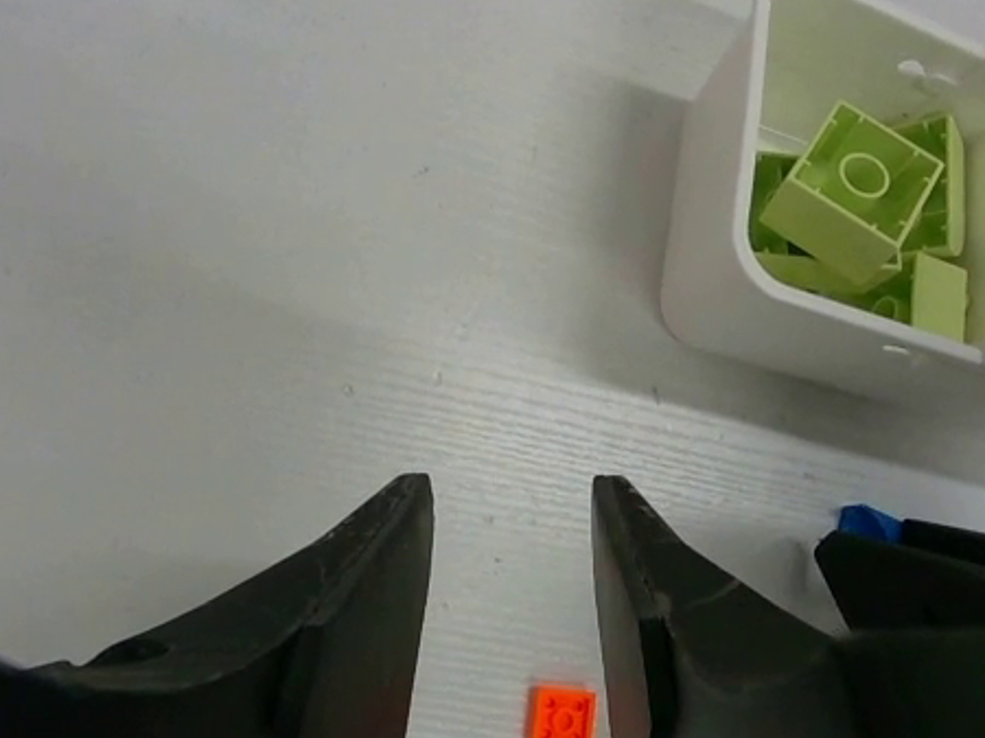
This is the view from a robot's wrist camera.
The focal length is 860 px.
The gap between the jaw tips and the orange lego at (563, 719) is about 10 cm.
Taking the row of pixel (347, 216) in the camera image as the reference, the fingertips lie below it.
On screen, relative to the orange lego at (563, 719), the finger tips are higher.
